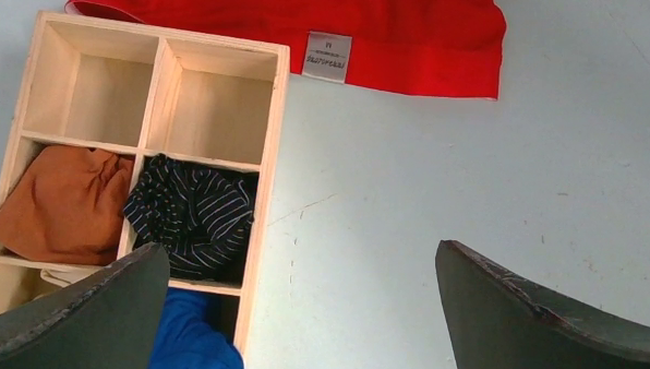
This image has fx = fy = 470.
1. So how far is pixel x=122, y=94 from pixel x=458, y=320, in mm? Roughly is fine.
293
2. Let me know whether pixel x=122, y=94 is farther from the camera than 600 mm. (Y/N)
N.
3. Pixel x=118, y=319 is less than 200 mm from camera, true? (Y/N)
Y.
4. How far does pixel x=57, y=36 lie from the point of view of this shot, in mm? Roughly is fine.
300
